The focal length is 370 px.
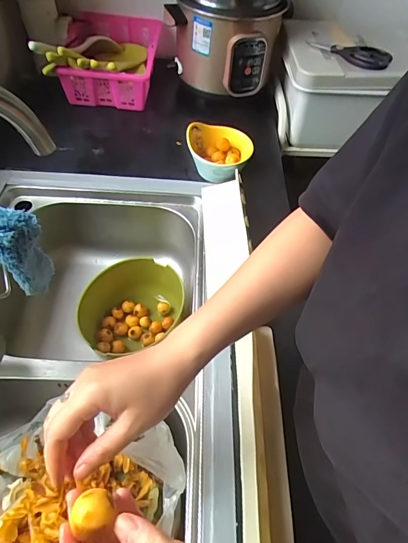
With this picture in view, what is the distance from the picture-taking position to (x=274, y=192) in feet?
2.501

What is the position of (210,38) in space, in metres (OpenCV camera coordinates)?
(0.013, -0.482, 0.770)

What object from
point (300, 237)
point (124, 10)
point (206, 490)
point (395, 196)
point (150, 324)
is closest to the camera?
point (395, 196)

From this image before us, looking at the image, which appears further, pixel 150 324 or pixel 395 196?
pixel 150 324

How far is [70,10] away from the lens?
0.858 m

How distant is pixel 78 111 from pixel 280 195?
18.88 inches

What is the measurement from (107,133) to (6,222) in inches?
21.65

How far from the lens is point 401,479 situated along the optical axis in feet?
0.718

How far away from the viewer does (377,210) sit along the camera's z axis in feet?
0.873

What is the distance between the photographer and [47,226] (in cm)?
73.4

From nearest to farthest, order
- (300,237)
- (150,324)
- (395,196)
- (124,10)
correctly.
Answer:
(395,196)
(300,237)
(150,324)
(124,10)

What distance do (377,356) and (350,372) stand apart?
0.114 feet

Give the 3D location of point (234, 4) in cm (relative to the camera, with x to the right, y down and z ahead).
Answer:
(6.1, -52.2, 72.9)

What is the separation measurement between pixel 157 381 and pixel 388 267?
18.9 cm

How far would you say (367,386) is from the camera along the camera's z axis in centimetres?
25.1

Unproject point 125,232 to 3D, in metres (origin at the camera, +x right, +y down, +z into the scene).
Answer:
(-0.164, -0.081, 0.780)

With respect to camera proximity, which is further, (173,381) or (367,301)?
(173,381)

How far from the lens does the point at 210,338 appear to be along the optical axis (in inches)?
12.45

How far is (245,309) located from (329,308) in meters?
0.071

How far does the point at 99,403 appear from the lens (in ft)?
0.911

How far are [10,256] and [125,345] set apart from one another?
413 mm

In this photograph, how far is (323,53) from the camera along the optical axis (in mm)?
797

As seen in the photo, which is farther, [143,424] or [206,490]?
[206,490]
